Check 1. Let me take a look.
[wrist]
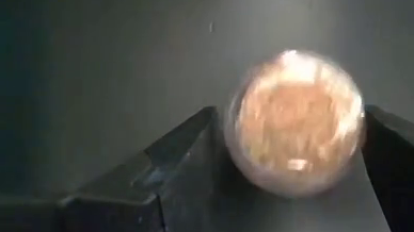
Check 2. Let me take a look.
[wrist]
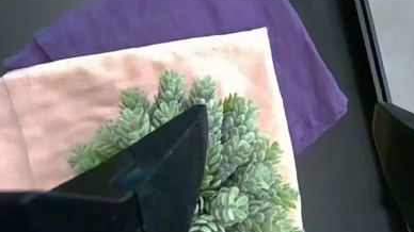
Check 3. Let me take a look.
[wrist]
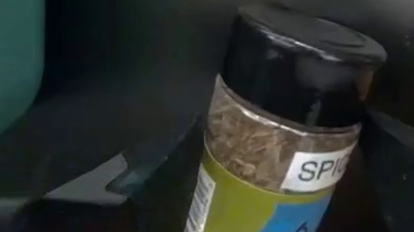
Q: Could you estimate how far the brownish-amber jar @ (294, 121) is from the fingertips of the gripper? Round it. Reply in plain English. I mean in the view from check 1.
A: About 1 centimeter straight-line.
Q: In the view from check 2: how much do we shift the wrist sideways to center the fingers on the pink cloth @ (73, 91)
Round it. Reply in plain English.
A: 15 centimeters to the left or so.
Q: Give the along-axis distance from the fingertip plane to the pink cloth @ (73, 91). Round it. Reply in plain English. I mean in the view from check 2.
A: Looks like 15 centimeters.
